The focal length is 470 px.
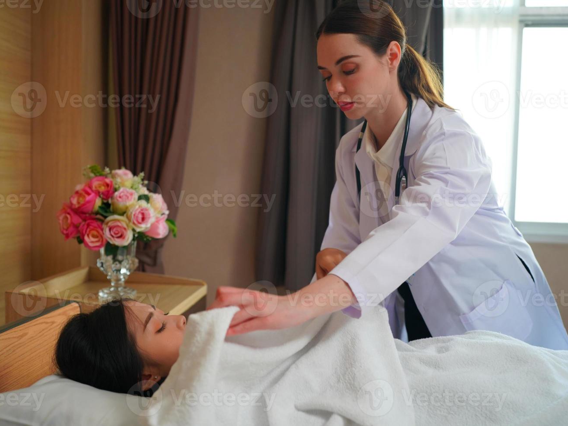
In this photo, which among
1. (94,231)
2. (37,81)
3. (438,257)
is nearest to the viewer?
(438,257)

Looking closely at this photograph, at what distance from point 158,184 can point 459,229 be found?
2083 mm

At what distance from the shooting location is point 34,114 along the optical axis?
248cm

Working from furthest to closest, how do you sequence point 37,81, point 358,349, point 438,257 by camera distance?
point 37,81
point 438,257
point 358,349

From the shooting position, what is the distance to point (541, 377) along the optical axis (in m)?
1.03

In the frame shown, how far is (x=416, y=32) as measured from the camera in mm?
2674

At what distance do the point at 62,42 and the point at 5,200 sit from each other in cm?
87

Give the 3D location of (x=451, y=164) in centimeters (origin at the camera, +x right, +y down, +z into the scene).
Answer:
(46, -13, 127)

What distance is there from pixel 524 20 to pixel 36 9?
9.35 feet

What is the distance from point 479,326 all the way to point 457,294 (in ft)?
0.37

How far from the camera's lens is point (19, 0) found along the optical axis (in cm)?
234

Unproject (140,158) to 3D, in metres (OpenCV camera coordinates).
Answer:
(-0.88, -0.34, 2.88)

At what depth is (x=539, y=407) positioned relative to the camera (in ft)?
3.20

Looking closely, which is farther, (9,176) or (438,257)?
(9,176)

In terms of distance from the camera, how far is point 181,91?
2.85m

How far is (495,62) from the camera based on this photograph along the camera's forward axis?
9.60ft

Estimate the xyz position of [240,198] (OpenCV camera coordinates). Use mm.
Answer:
(-283, -92, 3062)

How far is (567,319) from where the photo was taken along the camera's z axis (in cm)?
295

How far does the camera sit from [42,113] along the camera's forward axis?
2483mm

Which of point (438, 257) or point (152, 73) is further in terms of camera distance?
point (152, 73)

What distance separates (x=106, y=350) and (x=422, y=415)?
73cm

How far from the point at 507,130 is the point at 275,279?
1752mm

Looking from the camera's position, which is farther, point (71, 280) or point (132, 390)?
point (71, 280)
